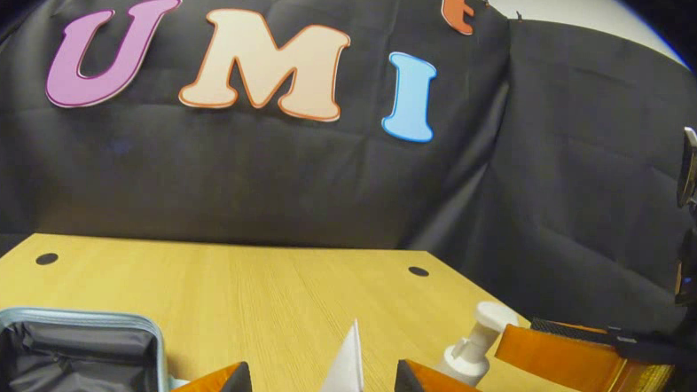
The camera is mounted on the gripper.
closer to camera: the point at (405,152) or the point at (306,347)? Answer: The point at (306,347).
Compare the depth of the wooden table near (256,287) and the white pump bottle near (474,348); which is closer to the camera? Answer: The white pump bottle.
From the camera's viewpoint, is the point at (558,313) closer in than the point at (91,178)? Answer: No.
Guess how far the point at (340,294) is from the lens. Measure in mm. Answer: About 455 millimeters.
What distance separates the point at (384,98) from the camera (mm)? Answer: About 651 millimeters.
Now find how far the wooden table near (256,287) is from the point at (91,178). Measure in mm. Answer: About 442 millimeters.
